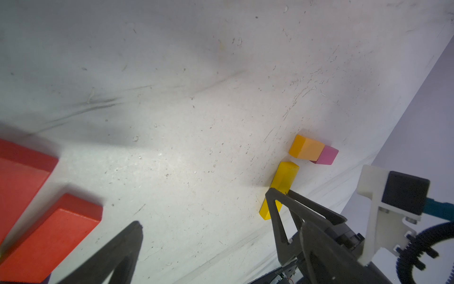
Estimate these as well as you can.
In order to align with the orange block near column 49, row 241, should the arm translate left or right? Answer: left
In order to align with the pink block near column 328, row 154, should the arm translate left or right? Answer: right
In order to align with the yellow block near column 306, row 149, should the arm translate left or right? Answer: right
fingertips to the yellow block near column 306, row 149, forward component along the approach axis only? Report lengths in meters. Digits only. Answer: 0.133
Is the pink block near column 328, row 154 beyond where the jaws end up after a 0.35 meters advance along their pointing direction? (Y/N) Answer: N
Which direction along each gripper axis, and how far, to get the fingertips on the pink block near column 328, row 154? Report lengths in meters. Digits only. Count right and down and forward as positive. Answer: 0.178, 0.054, 0.167
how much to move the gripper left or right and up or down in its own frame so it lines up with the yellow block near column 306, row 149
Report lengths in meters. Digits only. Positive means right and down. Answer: 0.118, 0.025
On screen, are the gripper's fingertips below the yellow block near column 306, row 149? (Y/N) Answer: Y
